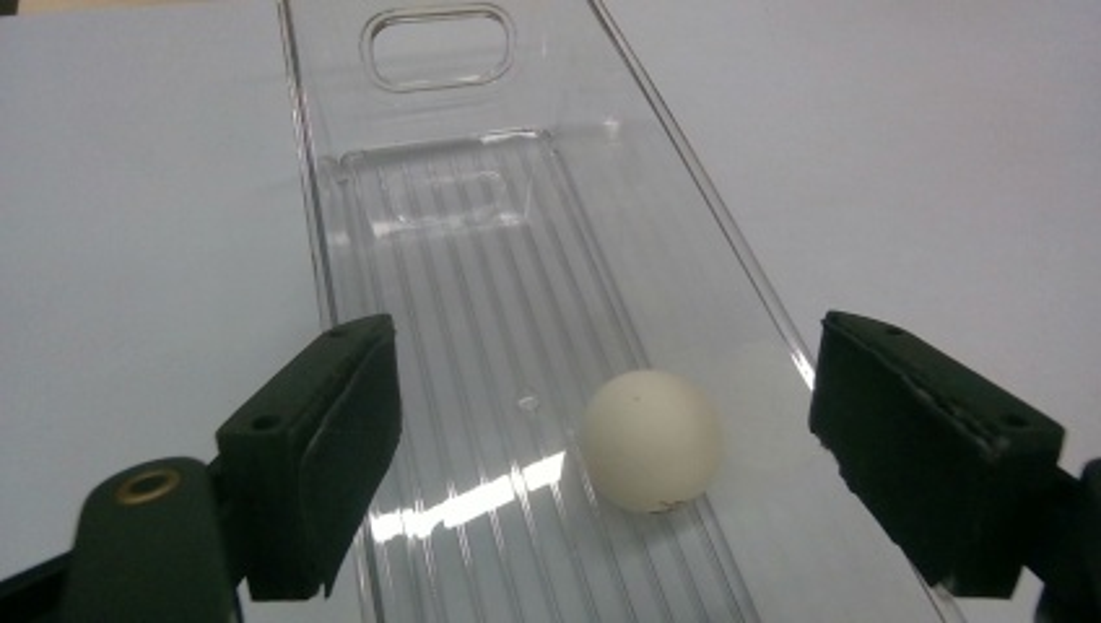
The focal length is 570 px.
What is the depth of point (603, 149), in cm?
25.3
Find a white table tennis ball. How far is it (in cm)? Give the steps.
Location: (653, 434)
Edges: (580, 441), (720, 441)
Size in pixels = 720 - 580 = 140 px
True size ≈ 3.9 cm
Depth = focal length · true size / size in pixels = 570 · 3.9 / 140 = 15.9 cm
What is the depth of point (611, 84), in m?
0.275
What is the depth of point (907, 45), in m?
0.320
